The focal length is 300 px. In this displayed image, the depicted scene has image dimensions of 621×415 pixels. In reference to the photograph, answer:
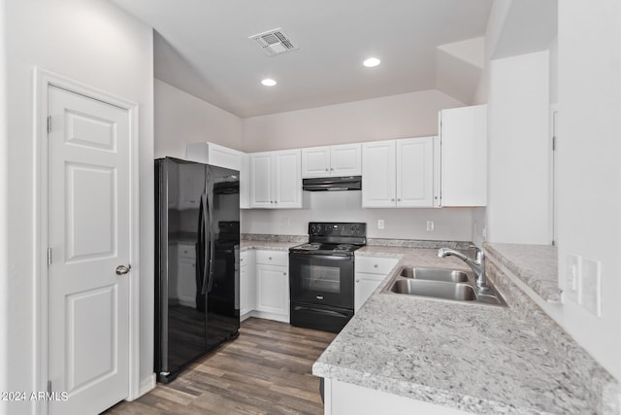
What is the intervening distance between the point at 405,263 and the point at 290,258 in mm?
1451

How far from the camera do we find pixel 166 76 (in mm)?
3053

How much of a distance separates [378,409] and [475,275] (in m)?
1.31

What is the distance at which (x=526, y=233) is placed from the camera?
6.28 feet

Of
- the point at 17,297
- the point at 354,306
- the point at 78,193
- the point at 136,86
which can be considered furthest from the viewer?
the point at 354,306

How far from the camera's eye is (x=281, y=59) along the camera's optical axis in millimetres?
2746

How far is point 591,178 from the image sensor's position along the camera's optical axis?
68cm

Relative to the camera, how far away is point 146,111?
2.24 metres

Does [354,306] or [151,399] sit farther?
[354,306]

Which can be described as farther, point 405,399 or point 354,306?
point 354,306

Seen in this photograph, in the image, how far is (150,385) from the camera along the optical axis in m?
2.24

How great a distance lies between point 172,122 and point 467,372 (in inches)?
136

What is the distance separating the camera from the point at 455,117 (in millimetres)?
2307

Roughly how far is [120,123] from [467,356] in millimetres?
2343

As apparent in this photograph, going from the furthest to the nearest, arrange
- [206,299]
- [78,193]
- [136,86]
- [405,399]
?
1. [206,299]
2. [136,86]
3. [78,193]
4. [405,399]

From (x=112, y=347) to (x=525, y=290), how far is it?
96.0 inches

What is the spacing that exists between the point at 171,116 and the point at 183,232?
61.3 inches

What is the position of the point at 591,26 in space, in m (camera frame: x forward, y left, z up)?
(0.69, -0.64, 0.41)

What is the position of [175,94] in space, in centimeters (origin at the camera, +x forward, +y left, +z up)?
(334, 151, 126)

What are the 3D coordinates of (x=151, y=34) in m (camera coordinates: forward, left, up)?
(2.28, 1.21, 1.32)

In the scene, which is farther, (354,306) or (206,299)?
(354,306)

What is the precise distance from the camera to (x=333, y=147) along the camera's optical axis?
3588 mm

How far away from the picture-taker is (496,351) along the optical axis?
36.8 inches
